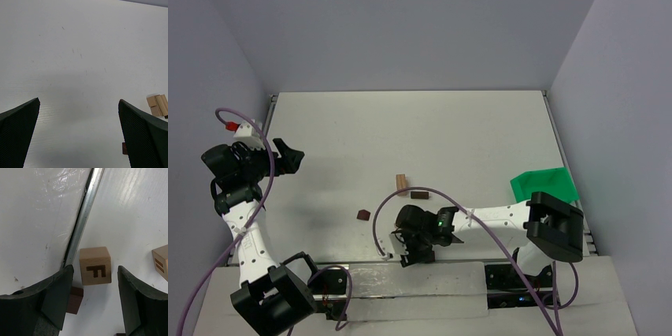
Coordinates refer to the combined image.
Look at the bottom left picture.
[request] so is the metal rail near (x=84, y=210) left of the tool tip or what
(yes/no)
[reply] yes
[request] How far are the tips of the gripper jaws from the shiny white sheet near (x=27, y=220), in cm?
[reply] 8.4 centimeters
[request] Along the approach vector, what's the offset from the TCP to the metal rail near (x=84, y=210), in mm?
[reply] 42 millimeters
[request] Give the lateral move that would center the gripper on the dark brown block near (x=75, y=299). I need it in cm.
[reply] left 2.3 centimeters
